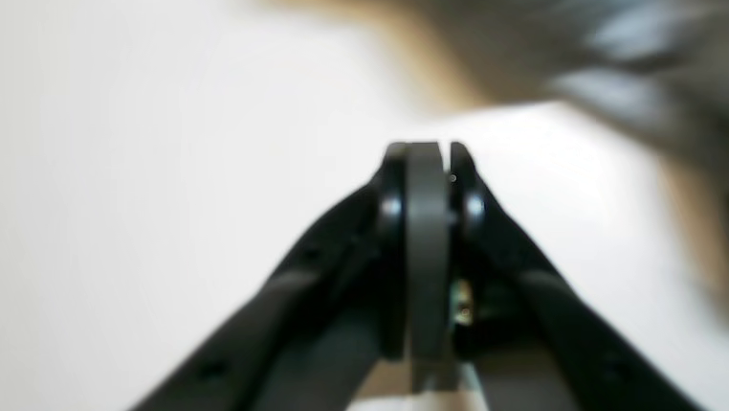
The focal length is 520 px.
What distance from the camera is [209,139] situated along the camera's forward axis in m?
0.139

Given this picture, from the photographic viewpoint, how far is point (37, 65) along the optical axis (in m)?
0.157

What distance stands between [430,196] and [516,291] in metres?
0.027

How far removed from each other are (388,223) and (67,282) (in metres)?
0.094

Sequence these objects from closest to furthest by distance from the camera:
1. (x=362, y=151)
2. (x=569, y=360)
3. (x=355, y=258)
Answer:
1. (x=569, y=360)
2. (x=355, y=258)
3. (x=362, y=151)

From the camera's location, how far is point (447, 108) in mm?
128

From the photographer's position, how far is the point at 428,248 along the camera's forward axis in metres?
0.093

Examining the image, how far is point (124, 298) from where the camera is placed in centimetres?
13.6

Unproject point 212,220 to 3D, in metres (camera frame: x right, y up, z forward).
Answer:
(-0.037, -0.004, 0.134)

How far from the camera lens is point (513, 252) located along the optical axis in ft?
0.271

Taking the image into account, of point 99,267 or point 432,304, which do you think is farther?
point 99,267

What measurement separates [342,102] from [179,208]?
0.049 m

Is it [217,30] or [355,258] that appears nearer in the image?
[355,258]

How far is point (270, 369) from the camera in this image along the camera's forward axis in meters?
0.065

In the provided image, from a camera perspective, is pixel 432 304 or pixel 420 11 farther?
pixel 420 11

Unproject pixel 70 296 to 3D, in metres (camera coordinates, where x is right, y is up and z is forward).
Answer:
(-0.073, -0.023, 0.140)

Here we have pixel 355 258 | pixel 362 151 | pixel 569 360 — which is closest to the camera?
pixel 569 360

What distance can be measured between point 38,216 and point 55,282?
0.019m

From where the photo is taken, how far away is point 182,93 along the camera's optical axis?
0.144m

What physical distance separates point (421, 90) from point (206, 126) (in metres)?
0.057

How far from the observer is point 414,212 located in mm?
93

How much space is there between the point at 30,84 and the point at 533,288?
151mm

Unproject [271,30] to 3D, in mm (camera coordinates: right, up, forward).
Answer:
(-24, 46, 140)
